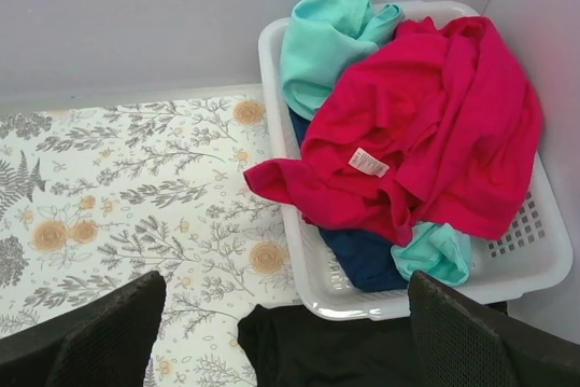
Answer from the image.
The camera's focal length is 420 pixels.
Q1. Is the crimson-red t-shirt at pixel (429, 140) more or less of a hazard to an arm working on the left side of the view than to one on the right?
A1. Less.

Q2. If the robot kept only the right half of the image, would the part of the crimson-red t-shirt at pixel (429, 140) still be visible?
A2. Yes.

